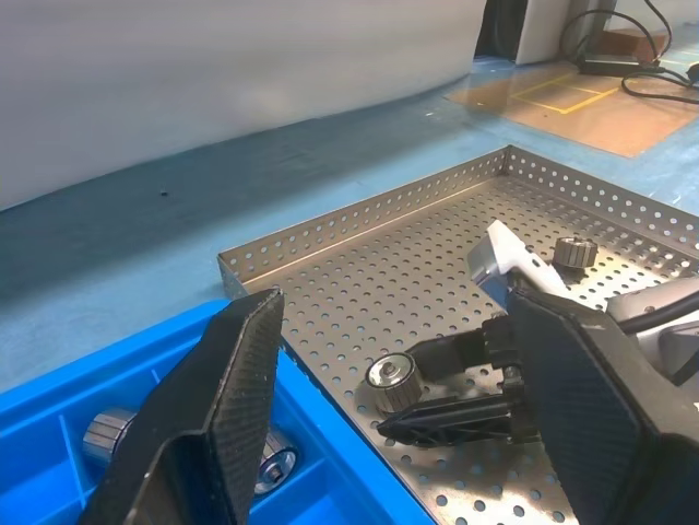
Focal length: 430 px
Prompt: What distance separates the spot at [559, 292] from the camera?
Response: 0.226 metres

Prompt: At what distance from the camera does the spot at [164, 304] appear?
Response: 0.360 metres

Prompt: camera to the spot at [587, 85] distance pls
Response: 0.825 metres

